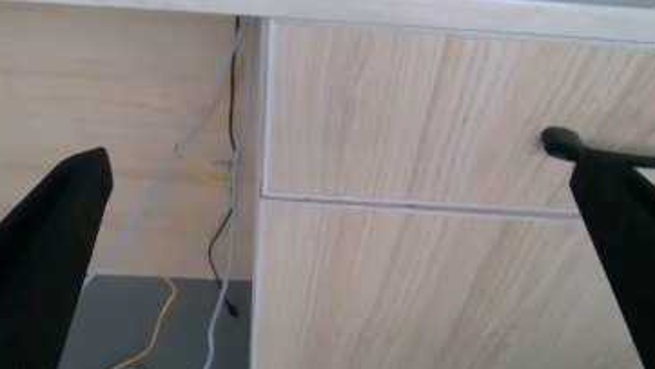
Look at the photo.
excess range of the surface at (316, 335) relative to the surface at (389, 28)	213 mm.
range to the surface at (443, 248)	448 mm.
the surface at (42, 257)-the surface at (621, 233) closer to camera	The surface at (42, 257).
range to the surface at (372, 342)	525 mm.
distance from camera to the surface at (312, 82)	325 mm.
